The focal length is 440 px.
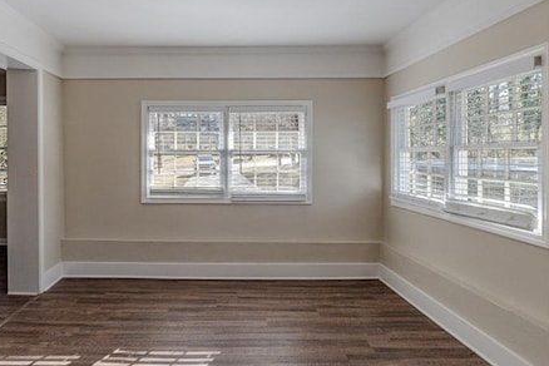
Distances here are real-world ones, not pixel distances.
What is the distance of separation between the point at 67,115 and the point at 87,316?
2373 mm

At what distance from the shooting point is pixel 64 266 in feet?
16.1

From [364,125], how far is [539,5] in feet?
8.27

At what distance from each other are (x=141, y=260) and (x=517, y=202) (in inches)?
147

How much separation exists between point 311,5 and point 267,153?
1942mm

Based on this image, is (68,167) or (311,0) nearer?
(311,0)

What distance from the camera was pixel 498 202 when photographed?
3.25 m

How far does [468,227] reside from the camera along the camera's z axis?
355 cm

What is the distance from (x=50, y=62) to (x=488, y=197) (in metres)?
4.26

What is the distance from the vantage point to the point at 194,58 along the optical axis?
4943mm

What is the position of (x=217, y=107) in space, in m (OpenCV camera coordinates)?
(-0.67, -0.88, 5.05)

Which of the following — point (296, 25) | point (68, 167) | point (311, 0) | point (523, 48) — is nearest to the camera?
point (523, 48)

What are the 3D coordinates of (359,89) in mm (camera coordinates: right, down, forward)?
(952, -1073, 5172)

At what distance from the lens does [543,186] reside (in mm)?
2780

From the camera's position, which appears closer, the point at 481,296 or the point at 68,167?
the point at 481,296

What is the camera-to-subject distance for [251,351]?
3.20 meters

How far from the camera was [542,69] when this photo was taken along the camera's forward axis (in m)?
2.76

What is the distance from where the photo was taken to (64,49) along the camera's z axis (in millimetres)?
4748

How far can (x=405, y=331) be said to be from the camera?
12.1 feet

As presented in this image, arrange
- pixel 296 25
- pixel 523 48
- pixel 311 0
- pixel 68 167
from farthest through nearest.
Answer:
pixel 68 167, pixel 296 25, pixel 311 0, pixel 523 48

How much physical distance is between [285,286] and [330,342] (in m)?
1.48

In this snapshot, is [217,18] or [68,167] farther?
[68,167]

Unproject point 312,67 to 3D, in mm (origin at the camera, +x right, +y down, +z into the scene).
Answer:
(421, -1320, 5069)
